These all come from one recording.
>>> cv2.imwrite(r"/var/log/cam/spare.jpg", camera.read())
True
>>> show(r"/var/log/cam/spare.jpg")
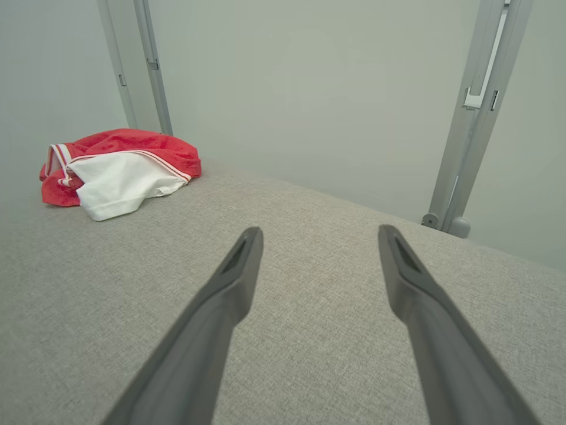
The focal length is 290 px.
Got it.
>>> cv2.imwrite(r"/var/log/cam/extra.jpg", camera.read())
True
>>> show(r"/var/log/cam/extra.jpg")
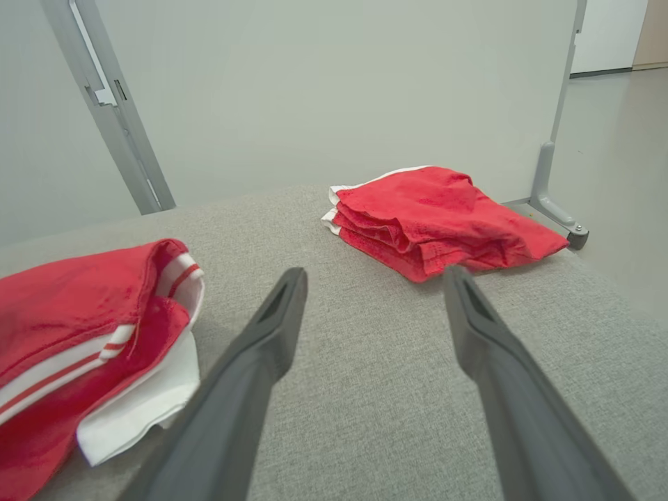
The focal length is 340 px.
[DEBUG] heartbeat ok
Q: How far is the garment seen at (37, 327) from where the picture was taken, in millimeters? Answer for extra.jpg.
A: The depth is 199 millimeters.
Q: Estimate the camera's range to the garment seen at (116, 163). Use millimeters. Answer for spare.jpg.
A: 394 millimeters or so.
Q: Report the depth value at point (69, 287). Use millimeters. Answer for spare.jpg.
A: I'd estimate 271 millimeters.
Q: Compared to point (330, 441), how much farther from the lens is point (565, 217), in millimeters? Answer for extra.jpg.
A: About 706 millimeters.
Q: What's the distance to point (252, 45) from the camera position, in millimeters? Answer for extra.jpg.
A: 647 millimeters from the camera.
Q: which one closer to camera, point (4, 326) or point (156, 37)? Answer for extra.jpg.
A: The closer one is point (4, 326).
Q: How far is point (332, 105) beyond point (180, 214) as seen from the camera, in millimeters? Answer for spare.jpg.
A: by 301 millimeters
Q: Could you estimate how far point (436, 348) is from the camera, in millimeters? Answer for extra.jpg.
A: 227 millimeters or so.
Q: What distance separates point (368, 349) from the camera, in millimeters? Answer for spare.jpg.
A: The depth is 198 millimeters.
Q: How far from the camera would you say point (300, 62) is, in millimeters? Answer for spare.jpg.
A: Depth: 677 millimeters.
